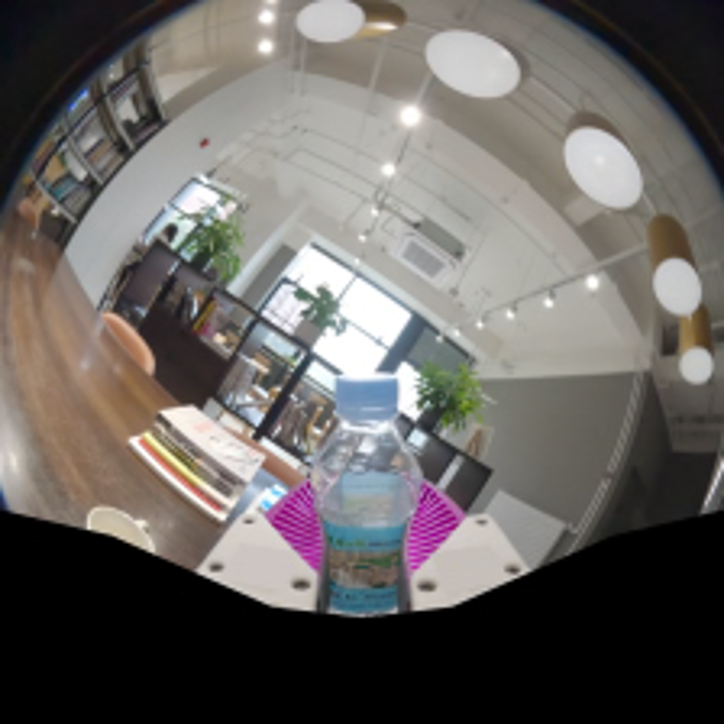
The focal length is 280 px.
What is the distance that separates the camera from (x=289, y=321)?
631.1 cm

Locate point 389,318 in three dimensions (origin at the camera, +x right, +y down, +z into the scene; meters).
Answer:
(0.647, -1.043, 6.821)

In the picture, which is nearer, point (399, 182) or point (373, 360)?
point (399, 182)

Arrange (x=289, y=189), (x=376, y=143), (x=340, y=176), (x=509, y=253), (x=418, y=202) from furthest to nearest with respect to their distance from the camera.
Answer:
(x=289, y=189) > (x=340, y=176) > (x=418, y=202) > (x=509, y=253) > (x=376, y=143)

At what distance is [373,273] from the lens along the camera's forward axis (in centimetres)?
642.6

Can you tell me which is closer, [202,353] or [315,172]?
[202,353]

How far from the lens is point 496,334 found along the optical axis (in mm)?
6039

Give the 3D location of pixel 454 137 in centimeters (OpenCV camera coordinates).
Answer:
(98.1, -240.6, 217.9)

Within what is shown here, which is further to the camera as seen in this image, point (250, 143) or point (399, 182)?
point (250, 143)

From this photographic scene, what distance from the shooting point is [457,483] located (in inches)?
81.56

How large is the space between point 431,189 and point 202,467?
440.8 centimetres

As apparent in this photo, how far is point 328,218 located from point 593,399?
21.429 feet

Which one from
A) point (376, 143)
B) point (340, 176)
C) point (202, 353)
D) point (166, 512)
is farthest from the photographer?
point (340, 176)

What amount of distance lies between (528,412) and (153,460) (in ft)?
16.551

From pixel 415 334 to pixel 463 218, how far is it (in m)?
3.501

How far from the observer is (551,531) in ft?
7.187

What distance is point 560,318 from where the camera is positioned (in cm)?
380.4

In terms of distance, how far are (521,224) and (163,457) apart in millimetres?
4209

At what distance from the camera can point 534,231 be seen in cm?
299.0

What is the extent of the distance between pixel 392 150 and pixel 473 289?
3.179 m

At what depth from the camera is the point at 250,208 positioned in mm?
5520

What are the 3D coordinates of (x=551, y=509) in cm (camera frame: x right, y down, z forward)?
(231.9, 182.3, 251.2)

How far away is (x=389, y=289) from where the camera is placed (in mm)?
6694
